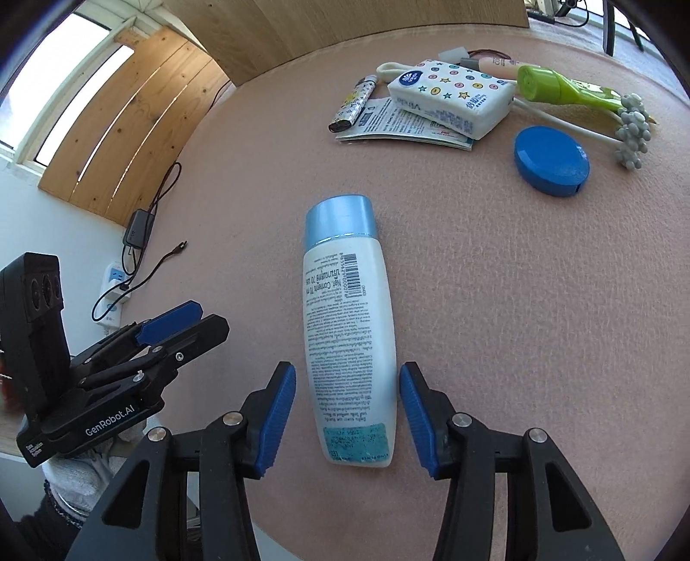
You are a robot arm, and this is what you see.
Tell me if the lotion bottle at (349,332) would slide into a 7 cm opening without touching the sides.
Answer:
Yes.
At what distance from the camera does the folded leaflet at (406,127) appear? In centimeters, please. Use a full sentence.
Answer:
In this image, the depth of the folded leaflet at (406,127) is roughly 15.6 cm.
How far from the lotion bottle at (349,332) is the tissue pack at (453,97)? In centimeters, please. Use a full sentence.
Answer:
The segment joining the tissue pack at (453,97) and the lotion bottle at (349,332) has a length of 15.0 cm.
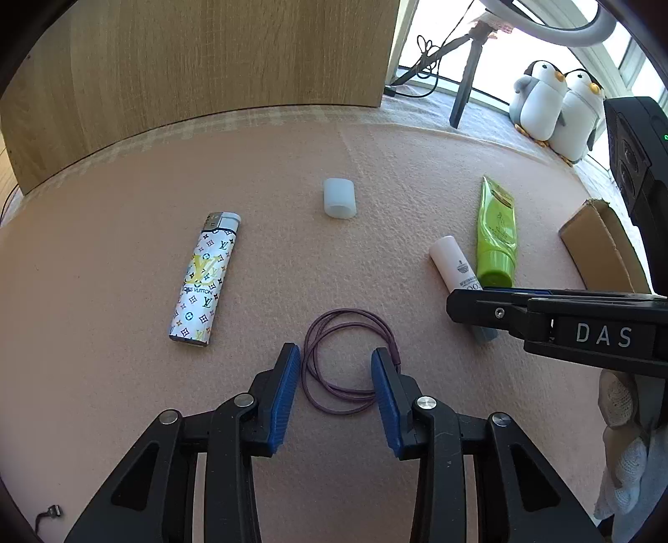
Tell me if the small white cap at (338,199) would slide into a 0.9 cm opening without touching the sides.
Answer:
No.
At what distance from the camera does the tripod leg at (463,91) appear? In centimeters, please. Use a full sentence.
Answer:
In this image, the depth of the tripod leg at (463,91) is roughly 25.2 cm.
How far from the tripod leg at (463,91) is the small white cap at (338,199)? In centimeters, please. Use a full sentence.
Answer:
The segment joining the small white cap at (338,199) and the tripod leg at (463,91) has a length of 29.5 cm.
